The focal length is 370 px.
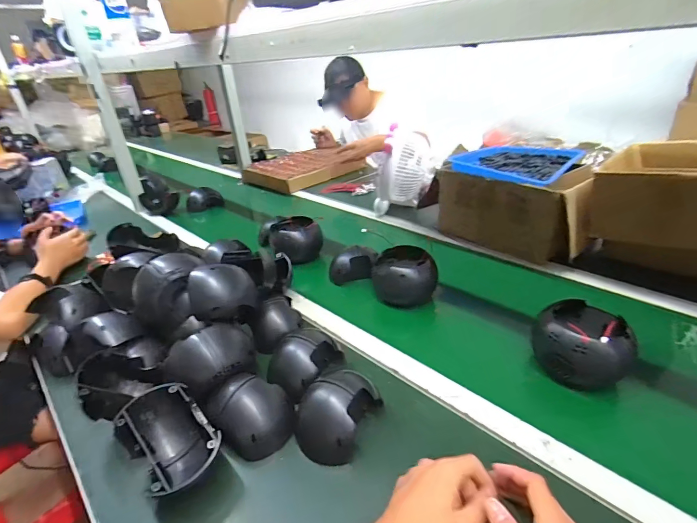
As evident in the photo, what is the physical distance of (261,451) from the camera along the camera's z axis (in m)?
0.474

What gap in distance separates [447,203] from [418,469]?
69.8 cm

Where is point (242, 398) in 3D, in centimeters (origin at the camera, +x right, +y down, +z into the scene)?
(-14.4, 18.6, 50.4)

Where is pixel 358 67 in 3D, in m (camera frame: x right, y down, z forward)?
(0.042, -0.825, 1.573)

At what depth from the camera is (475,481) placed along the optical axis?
40.0cm

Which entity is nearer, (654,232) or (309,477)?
(309,477)

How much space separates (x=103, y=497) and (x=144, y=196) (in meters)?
1.028

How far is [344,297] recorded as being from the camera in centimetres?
77.7

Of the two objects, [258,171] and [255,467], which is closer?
[255,467]

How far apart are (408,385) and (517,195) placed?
51.0cm

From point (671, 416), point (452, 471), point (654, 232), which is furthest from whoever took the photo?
point (654, 232)

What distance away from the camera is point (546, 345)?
0.538 meters

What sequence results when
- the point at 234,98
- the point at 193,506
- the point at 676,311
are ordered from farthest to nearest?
1. the point at 234,98
2. the point at 676,311
3. the point at 193,506

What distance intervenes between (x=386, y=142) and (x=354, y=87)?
74.5 cm

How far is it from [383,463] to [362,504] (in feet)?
0.178

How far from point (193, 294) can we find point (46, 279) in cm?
49.6

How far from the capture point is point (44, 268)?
854 millimetres

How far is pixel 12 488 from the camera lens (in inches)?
41.40

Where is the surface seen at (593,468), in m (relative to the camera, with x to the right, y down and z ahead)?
(0.280, 0.236, 0.422)

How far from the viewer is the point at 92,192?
1530mm

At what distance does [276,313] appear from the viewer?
2.169 feet

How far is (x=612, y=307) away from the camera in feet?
2.211

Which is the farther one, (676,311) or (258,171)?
(258,171)
